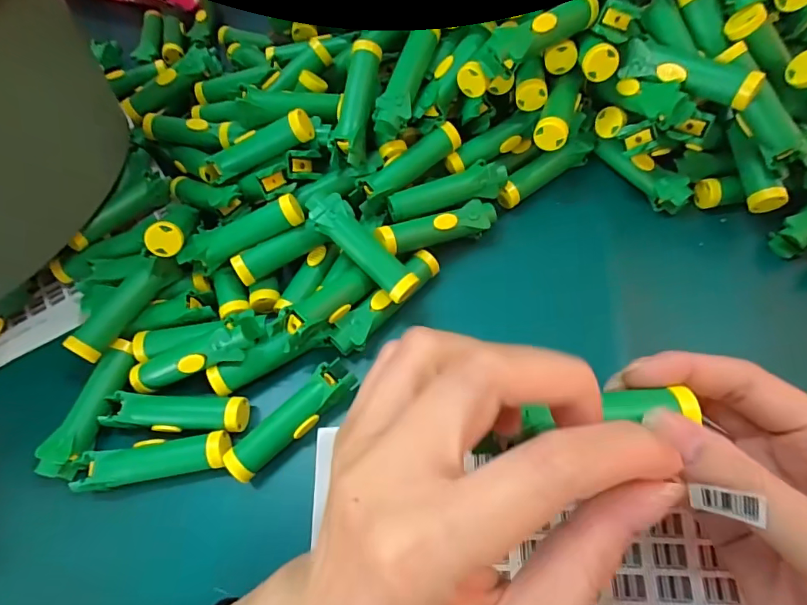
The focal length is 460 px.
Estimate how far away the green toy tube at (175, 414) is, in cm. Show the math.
Opposite edges: (98, 417), (248, 425)
Actual size ~ 8.5 cm
Size in the image = sqrt((248 - 98)**2 + (425 - 417)**2) = 150 px
Distance from the camera = focal length * actual size / size in the image = 460 * 8.5 / 150 = 26.1 cm
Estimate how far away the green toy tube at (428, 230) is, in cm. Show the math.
Opposite edges: (381, 244), (495, 212)
Actual size ~ 7.6 cm
Size in the image = sqrt((495 - 381)**2 + (244 - 212)**2) = 118 px
Distance from the camera = focal length * actual size / size in the image = 460 * 7.6 / 118 = 29.6 cm
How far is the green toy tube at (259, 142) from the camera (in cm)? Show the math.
Opposite edges: (203, 175), (312, 121)
Actual size ~ 8.0 cm
Size in the image = sqrt((312 - 203)**2 + (175 - 121)**2) = 122 px
Distance from the camera = focal length * actual size / size in the image = 460 * 8.0 / 122 = 30.2 cm
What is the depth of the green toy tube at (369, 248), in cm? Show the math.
Opposite edges: (313, 197), (409, 293)
Actual size ~ 8.0 cm
Size in the image = sqrt((409 - 313)**2 + (293 - 197)**2) = 136 px
Distance from the camera = focal length * actual size / size in the image = 460 * 8.0 / 136 = 27.1 cm
